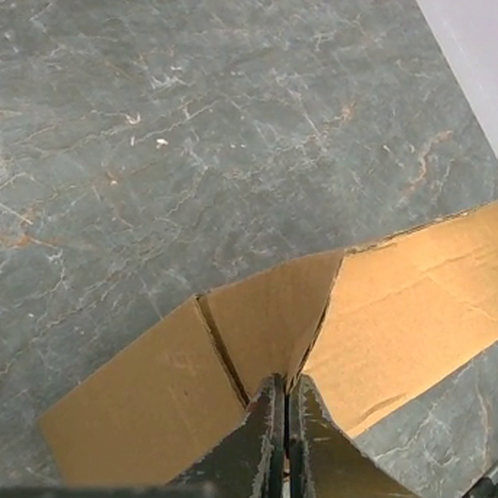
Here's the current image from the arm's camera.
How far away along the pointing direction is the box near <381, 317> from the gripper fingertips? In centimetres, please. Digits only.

5.1

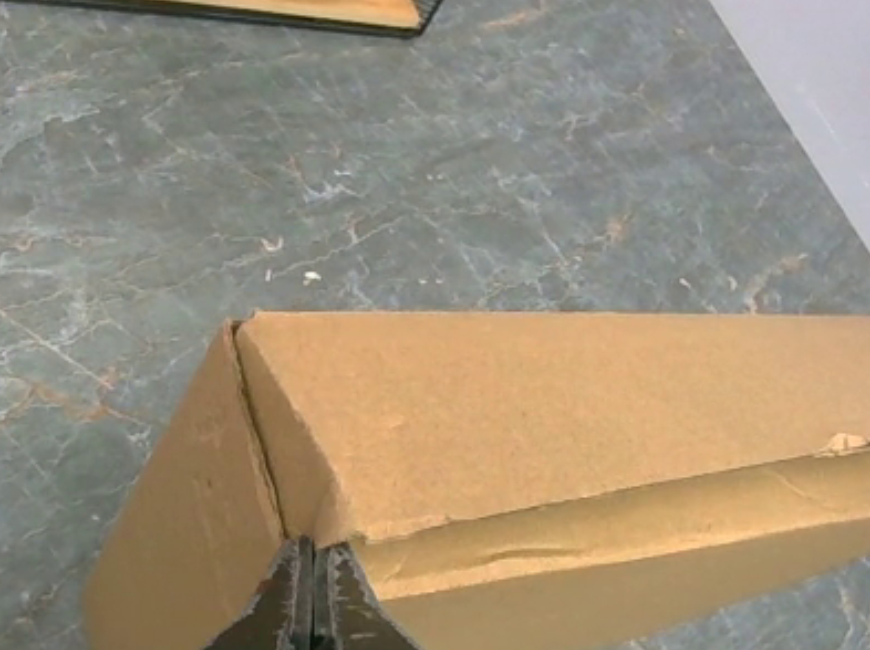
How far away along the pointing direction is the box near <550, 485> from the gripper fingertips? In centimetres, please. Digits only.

1.4

